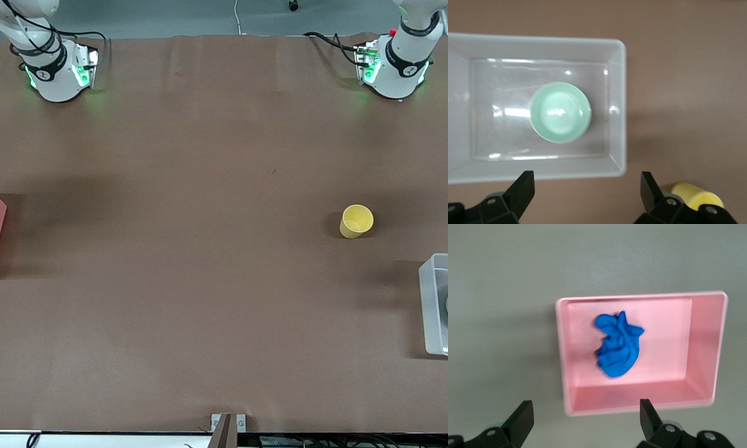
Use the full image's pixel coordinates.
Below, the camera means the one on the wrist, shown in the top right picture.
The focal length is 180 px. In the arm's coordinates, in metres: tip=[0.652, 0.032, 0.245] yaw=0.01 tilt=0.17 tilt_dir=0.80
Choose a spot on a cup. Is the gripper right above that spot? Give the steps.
Cup: pixel (695, 194)
Going straight down, the gripper lands at: (581, 145)
Error right in the image: about 0.219 m
Error up in the image: about -0.093 m
Image right, in the arm's axes = (cos(yaw), sin(yaw)) = (cos(0.01), sin(0.01)) = (1.000, 0.010)
Image up, in the arm's axes = (-sin(yaw), cos(yaw)) = (-0.010, 1.000)
Move = error right * image right + error up * image up = 0.219 * (1.000, 0.010) + (-0.093) * (-0.010, 1.000) = (0.220, -0.091) m
Goal = tip + move = (0.652, 0.032) + (0.220, -0.091) = (0.872, -0.059) m
Length of the move = sqrt(0.220^2 + (-0.091)^2) = 0.238 m
Lined up (within 0.02 m)? 0.238 >= 0.02, so no
